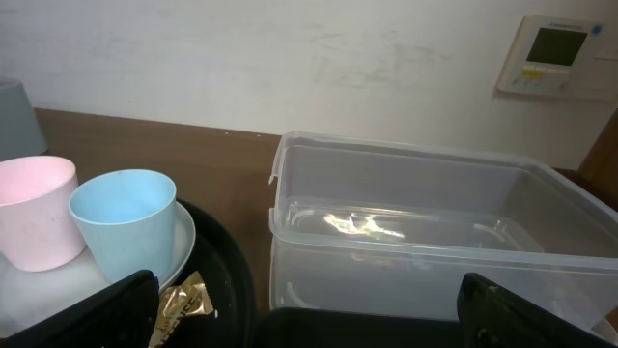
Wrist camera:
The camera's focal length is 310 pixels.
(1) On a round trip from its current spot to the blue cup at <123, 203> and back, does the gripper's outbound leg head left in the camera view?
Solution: yes
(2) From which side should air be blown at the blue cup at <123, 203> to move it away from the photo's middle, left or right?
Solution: right
